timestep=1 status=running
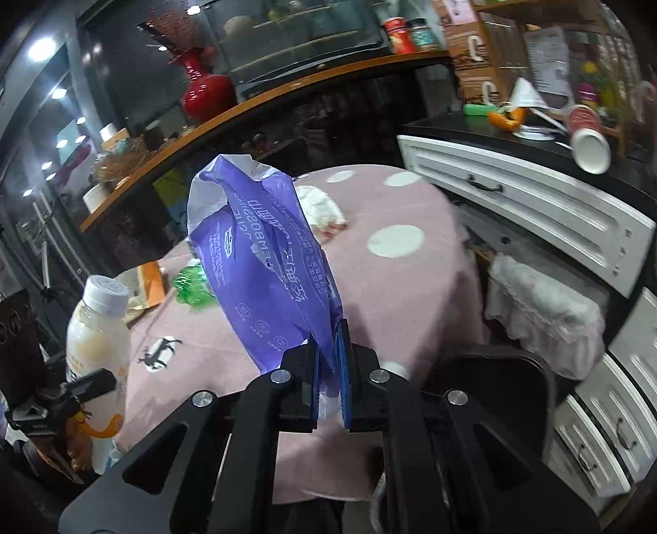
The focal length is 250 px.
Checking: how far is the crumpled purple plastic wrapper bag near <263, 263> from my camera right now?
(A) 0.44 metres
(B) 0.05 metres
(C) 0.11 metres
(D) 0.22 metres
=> C
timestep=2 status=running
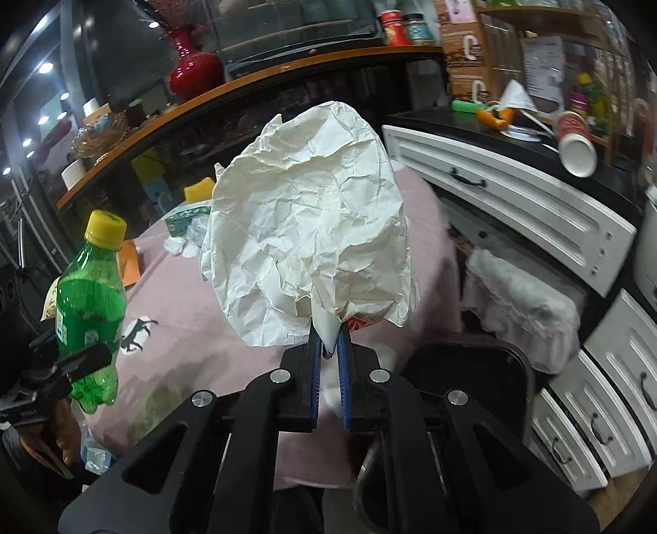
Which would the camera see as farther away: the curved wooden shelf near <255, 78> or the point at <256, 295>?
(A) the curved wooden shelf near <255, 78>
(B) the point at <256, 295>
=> A
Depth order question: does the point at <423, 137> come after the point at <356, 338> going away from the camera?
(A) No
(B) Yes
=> B
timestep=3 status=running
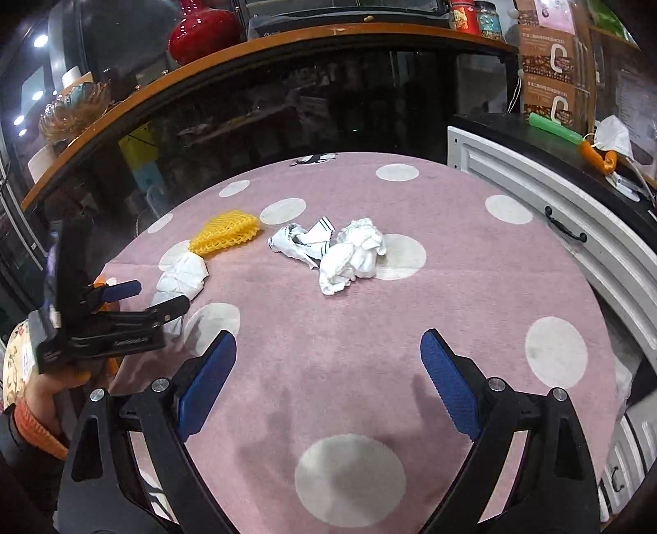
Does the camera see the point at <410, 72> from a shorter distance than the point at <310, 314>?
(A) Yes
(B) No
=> B
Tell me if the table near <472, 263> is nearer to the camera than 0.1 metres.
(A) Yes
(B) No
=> B
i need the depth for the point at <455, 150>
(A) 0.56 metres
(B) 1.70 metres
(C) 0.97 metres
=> A
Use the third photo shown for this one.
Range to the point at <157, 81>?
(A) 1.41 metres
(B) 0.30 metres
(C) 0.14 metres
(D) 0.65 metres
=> B
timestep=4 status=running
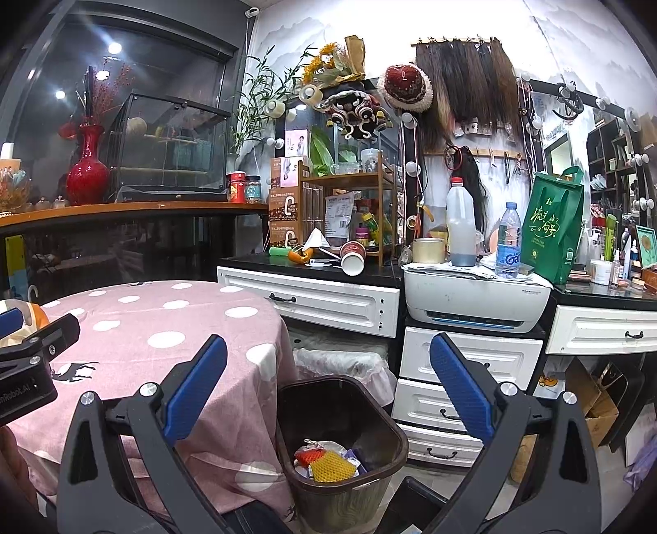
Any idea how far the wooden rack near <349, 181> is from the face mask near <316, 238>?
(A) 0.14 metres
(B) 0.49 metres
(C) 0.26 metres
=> C
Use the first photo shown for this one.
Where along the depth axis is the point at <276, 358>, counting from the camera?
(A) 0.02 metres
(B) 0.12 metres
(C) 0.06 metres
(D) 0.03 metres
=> B
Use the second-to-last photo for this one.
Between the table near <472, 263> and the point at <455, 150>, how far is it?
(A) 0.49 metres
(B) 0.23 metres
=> A
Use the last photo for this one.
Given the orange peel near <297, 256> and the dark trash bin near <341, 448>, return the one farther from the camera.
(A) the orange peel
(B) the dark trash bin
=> A
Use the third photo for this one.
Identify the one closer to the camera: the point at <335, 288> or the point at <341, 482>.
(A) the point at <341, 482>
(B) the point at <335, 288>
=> A
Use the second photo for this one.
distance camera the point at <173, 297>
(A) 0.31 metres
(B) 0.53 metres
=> A
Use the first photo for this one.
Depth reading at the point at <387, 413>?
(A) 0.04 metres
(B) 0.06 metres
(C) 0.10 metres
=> B
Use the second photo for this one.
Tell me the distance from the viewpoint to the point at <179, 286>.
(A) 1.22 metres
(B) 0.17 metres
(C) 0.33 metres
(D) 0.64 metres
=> C
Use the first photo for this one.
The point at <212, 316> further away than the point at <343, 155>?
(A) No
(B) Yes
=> A
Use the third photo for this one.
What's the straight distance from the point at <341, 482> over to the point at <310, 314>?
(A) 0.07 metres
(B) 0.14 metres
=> B
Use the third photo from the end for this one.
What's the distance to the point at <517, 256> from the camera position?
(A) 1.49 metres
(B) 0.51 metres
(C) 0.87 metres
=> B
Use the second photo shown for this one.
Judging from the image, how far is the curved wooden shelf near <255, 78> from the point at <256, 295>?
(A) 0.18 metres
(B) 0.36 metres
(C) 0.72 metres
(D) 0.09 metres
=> C
